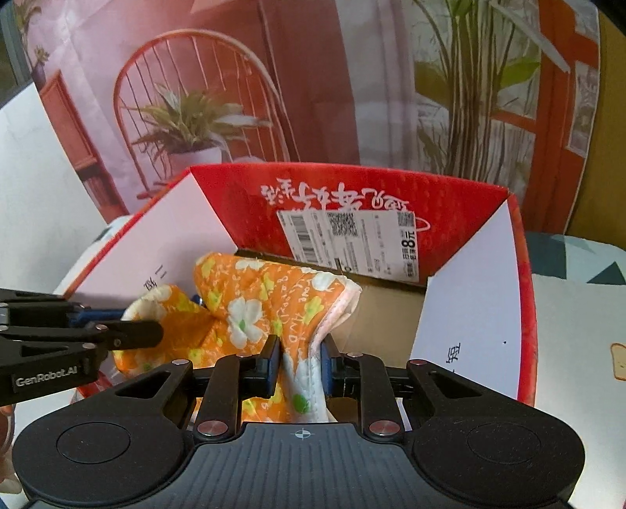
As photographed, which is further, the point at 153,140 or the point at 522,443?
the point at 153,140

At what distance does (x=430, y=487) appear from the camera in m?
0.037

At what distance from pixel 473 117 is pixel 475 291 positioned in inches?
12.27

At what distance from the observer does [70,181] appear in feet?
2.648

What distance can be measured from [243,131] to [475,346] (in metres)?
0.484

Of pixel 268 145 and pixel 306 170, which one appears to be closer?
pixel 306 170

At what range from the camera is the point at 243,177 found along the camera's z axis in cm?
26.4

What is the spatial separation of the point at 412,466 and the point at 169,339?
0.192m

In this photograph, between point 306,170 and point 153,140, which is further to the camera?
point 153,140

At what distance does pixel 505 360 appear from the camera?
0.104 m

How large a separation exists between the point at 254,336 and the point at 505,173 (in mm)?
432

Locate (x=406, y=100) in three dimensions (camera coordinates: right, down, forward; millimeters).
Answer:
(152, -246, 344)

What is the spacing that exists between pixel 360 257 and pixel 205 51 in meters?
0.416

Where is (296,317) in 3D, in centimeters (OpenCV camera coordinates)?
(-0.1, 2.2, 14.7)

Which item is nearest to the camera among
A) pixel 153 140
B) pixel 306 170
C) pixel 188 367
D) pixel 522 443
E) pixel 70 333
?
pixel 522 443

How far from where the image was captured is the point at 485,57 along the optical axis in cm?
24.3

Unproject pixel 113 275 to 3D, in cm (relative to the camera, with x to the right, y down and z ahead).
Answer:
(-16.6, 0.2, 22.4)

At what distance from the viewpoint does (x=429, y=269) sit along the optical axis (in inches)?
9.47

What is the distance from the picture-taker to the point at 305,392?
125mm

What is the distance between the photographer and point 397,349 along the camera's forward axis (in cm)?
23.5

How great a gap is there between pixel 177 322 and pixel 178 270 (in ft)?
0.325

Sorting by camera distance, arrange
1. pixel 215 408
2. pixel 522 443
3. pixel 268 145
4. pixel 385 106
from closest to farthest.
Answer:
pixel 522 443
pixel 215 408
pixel 385 106
pixel 268 145

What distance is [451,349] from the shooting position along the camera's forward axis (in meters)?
0.157
